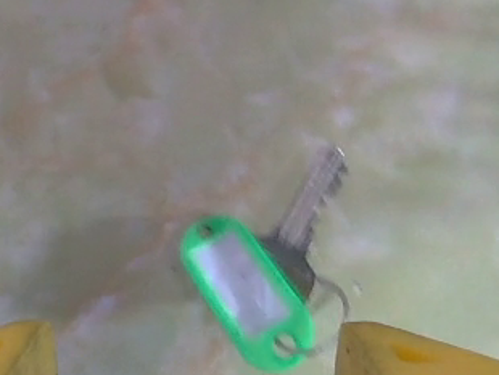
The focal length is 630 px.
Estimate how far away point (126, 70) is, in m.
0.205
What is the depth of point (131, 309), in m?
0.194
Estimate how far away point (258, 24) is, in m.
0.198
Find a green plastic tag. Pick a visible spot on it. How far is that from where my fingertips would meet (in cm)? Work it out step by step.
Where the fingertips would meet: at (194, 313), depth ≈ 9.5 cm
Green plastic tag: at (242, 284), depth ≈ 18.2 cm
Ahead = object depth − fingertip depth = 18.2 − 9.5 = 8.7 cm
Right of the fingertips ≈ 1.5 cm
Down from the fingertips ≈ 1.9 cm
Total distance = √(ahead² + right² + down²) = √(8.7² + 1.5² + 1.9²) = 9.0 cm
